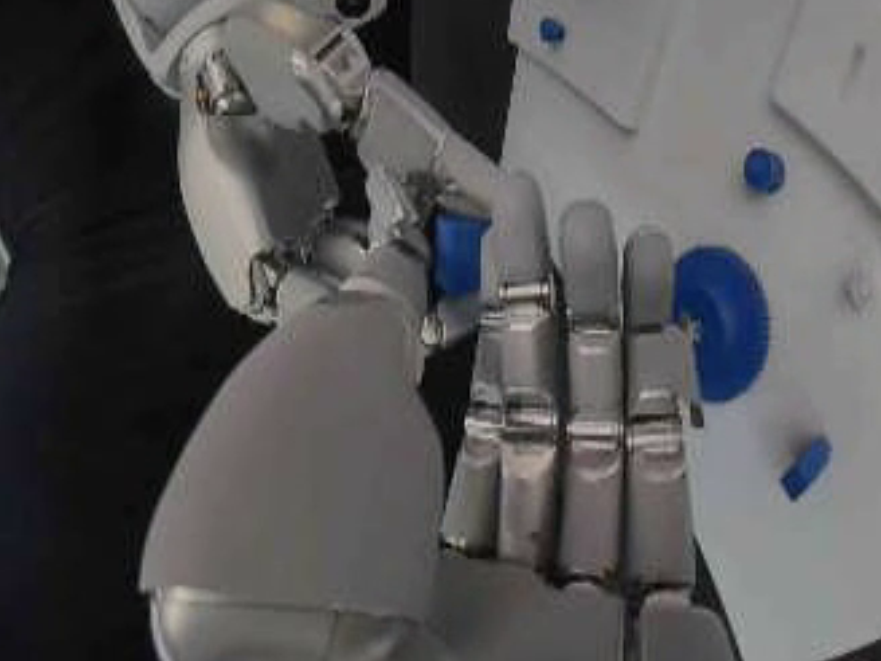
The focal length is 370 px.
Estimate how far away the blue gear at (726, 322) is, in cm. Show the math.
Physical span: about 5.5 cm
Edges: (703, 246), (746, 388)
Apparent span = sqrt((746 - 703)^2 + (388 - 246)^2) = 148 px
Distance from the camera = focal length * physical span / apparent span = 370 * 5.5 / 148 = 13.8 cm
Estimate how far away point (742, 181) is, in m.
0.121
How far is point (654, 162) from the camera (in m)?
0.169
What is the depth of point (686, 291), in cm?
14.5
